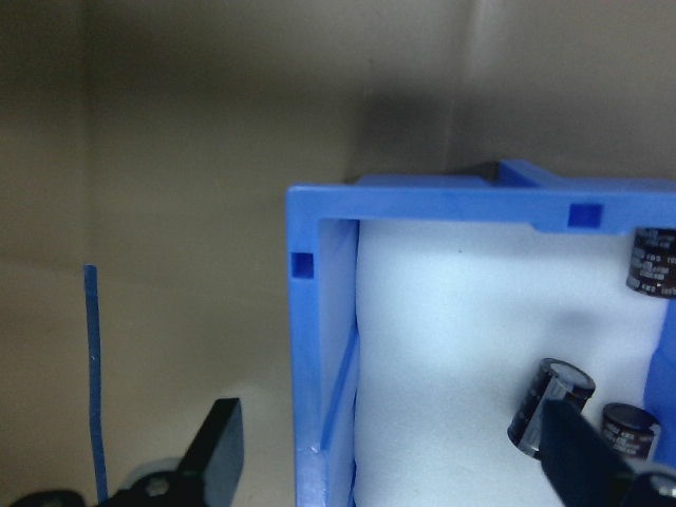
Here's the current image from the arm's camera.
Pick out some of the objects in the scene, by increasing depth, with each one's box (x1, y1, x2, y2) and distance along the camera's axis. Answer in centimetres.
- blue plastic bin: [287, 161, 676, 507]; 17.9 cm
- black cylindrical can: [626, 228, 676, 299]; 24.7 cm
- black cylindrical can: [601, 403, 660, 459]; 26.4 cm
- black cylindrical can: [508, 358, 596, 458]; 26.6 cm
- blue tape strip: [83, 264, 108, 503]; 34.4 cm

